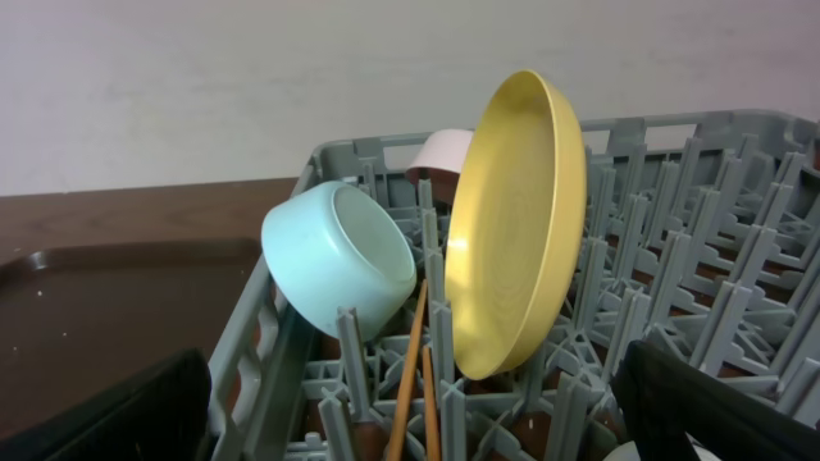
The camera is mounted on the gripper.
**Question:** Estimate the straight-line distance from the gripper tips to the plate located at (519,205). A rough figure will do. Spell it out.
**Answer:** two hundred seven millimetres

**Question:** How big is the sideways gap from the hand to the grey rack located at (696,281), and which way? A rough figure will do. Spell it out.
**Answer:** right two hundred forty millimetres

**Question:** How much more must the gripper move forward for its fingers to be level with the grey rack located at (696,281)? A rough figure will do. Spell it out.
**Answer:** two hundred twenty-four millimetres

